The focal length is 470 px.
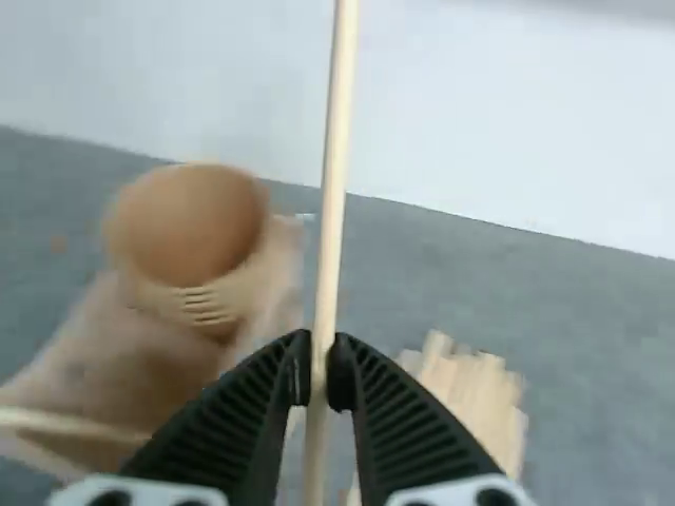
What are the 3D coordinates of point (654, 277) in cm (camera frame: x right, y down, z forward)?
(27.8, 2.2, 43.6)

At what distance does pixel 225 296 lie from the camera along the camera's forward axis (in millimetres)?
198

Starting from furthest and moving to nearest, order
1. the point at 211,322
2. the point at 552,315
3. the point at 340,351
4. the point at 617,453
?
the point at 552,315, the point at 617,453, the point at 211,322, the point at 340,351

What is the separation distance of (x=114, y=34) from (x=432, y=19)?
0.277m

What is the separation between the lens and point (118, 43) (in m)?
0.424

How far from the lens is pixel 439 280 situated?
422mm

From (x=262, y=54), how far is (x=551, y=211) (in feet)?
0.963

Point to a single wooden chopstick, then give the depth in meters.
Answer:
[332, 190], 0.122 meters

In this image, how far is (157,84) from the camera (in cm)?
44.7

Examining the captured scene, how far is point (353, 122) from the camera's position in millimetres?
426

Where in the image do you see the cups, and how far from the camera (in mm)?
[189,236], 234 mm

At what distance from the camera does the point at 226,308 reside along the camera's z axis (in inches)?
7.98

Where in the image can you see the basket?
(95, 369)

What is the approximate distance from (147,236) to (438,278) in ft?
0.887

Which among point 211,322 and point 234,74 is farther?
point 234,74

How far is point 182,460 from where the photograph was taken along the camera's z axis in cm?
8.0

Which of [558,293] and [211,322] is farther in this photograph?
[558,293]

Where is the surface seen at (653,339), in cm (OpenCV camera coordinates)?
(24.9, 7.1, 39.3)

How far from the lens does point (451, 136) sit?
1.352ft

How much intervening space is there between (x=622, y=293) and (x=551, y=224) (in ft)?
0.285
